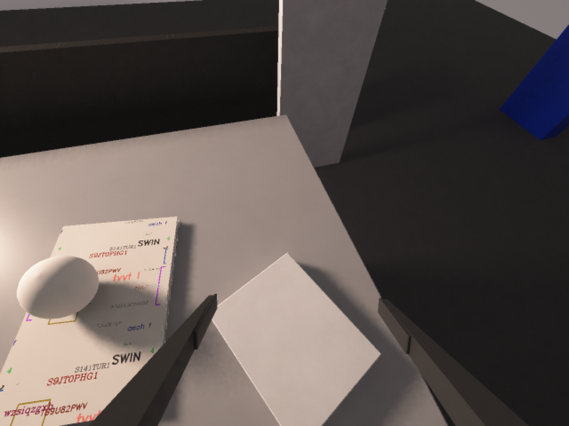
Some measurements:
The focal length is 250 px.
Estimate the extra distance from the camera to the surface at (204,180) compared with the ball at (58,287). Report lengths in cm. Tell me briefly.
Roughly 15.4 cm.
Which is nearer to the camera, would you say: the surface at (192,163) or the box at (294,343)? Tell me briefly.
The box at (294,343), it seems.
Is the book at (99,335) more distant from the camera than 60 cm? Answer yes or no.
No
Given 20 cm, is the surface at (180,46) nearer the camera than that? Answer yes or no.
No
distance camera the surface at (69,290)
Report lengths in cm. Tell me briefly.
21.8 cm from the camera.
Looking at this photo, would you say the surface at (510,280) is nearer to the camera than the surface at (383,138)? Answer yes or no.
Yes
